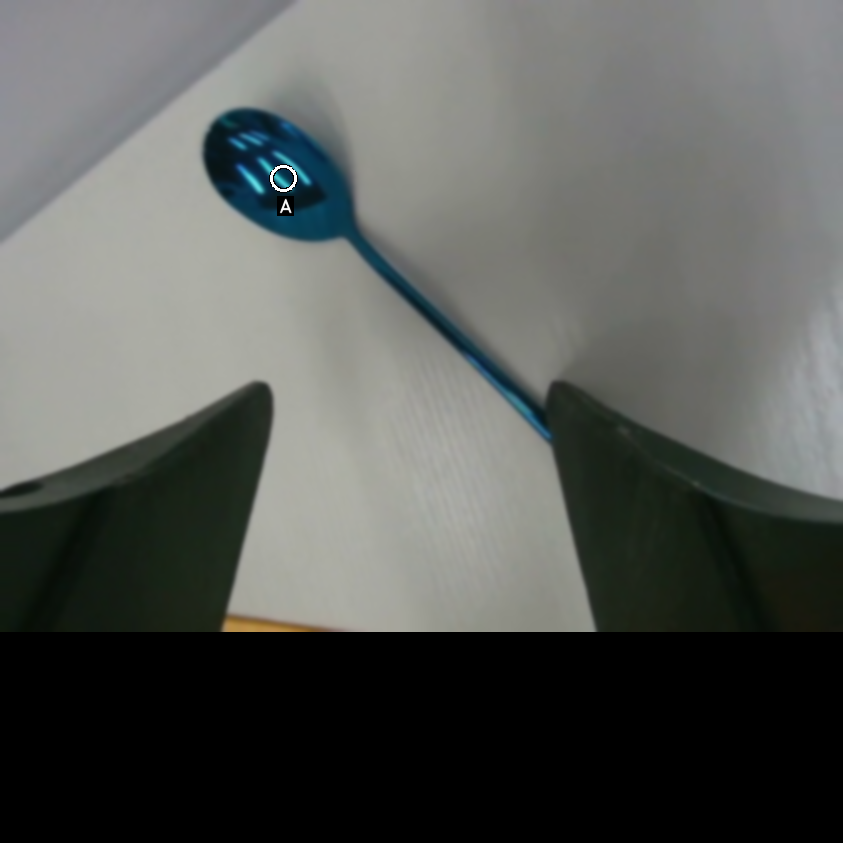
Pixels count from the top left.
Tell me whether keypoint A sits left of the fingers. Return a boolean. true
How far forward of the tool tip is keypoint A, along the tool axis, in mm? 63
